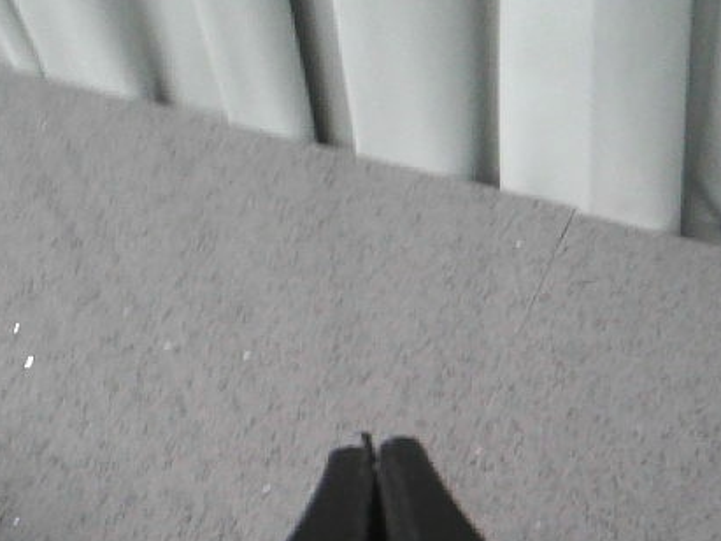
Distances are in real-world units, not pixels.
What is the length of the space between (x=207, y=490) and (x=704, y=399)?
0.283 metres

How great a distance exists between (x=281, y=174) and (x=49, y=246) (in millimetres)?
175

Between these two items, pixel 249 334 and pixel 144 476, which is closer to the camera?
pixel 144 476

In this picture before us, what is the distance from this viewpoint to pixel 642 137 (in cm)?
52.9

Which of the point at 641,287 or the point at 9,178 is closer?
the point at 641,287

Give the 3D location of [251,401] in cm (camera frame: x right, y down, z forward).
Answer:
(-6.5, 7.9, 51.7)

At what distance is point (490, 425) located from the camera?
1.598 ft

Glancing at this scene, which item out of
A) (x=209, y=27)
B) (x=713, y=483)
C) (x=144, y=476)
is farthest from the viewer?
(x=209, y=27)

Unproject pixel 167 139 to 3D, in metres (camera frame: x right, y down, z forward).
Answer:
(-0.155, -0.105, 0.696)

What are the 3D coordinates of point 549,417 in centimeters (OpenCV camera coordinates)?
(10.8, 8.3, 48.7)

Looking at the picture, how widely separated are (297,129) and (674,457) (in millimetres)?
374

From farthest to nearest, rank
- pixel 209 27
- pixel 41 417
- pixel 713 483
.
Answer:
1. pixel 209 27
2. pixel 41 417
3. pixel 713 483

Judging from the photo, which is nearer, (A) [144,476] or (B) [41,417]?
(A) [144,476]

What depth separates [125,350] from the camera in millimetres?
554

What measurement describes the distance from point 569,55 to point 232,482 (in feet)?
1.033

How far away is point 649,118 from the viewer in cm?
51.8

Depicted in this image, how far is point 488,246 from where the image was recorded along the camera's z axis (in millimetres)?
580

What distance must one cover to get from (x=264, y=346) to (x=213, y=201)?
0.482 feet

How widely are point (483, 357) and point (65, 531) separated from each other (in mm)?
255

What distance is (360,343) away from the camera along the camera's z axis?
53.7 cm

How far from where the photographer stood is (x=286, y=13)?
0.614 metres

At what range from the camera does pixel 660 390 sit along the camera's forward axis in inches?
19.30

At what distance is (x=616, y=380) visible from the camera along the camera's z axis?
498 millimetres
